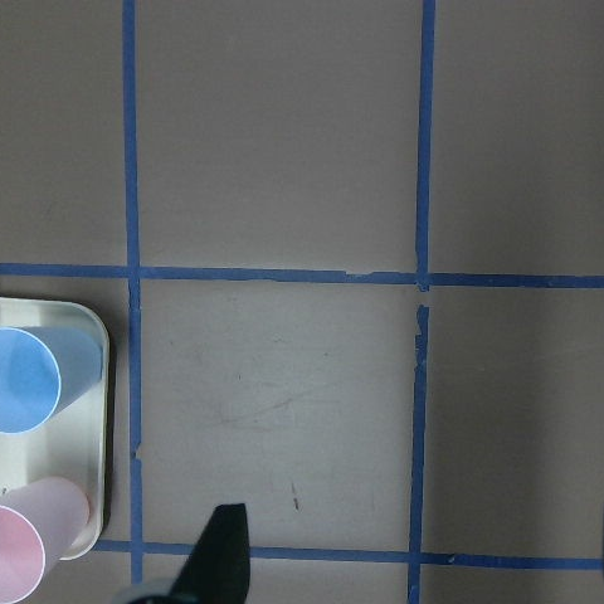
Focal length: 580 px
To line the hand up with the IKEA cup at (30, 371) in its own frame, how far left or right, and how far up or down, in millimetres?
left by 294 mm, down by 32 mm
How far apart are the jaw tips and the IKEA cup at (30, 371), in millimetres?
425 mm
